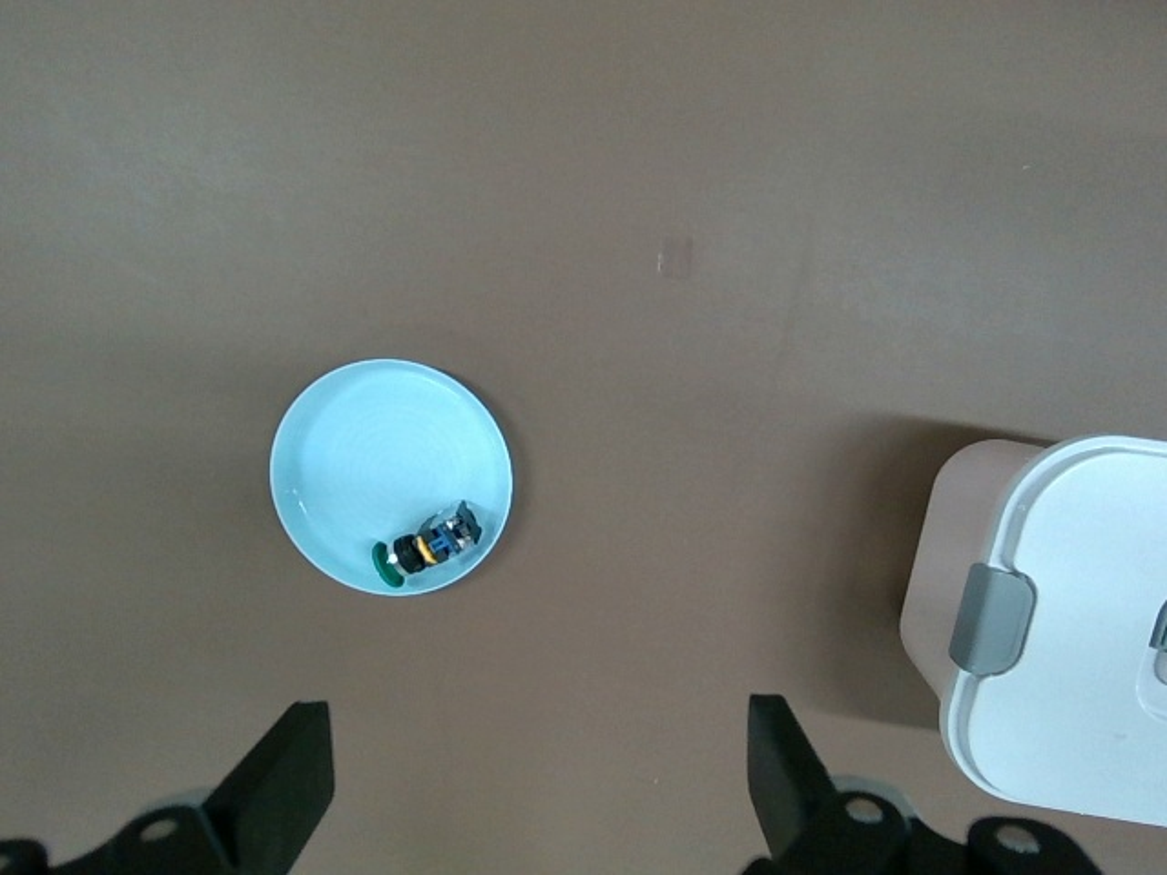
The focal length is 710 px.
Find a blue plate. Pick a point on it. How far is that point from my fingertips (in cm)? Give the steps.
Where the fingertips would meet: at (544, 712), depth ≈ 16.4 cm
Blue plate: at (387, 442), depth ≈ 55.2 cm
Forward = object depth - fingertip depth = 55.2 - 16.4 = 38.8 cm
Right of the fingertips ≈ -14.7 cm
Down from the fingertips ≈ -6.5 cm
Total distance = √(forward² + right² + down²) = √(38.8² + (-14.7)² + (-6.5)²) = 42.0 cm
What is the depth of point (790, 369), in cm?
54.3
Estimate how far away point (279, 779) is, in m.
0.124
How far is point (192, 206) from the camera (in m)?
0.524
